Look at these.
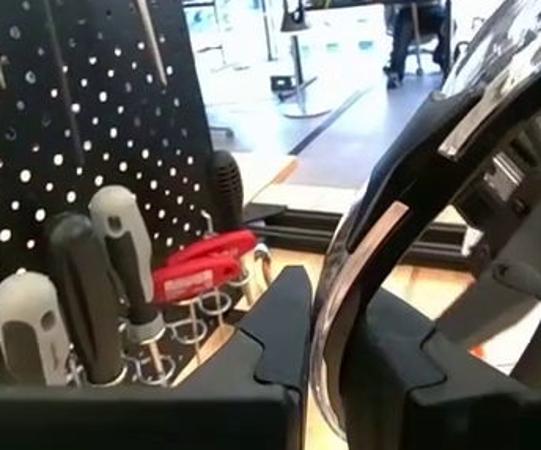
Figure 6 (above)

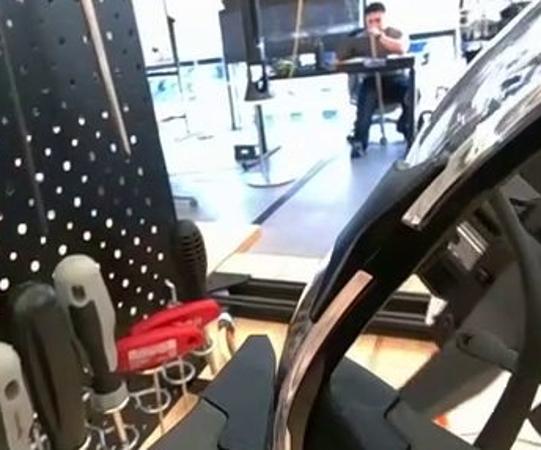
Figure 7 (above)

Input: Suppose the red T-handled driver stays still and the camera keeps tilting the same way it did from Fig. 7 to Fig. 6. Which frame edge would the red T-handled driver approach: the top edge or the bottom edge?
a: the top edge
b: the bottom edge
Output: a
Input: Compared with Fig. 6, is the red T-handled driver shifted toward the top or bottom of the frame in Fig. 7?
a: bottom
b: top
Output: a
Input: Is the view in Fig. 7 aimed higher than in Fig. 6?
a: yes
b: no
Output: a
